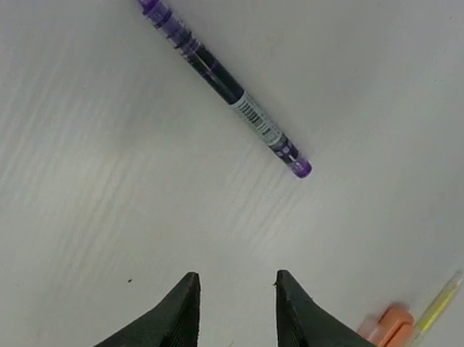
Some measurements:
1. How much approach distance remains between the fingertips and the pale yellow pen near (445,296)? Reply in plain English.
It's 9.3 cm.
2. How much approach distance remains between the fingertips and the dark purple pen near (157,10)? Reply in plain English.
About 8.5 cm, forward only.
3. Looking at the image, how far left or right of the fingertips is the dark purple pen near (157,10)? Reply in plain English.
3.0 cm to the left to line up with the dark purple pen near (157,10).
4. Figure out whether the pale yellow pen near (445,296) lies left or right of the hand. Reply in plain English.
For the pale yellow pen near (445,296), it's right.
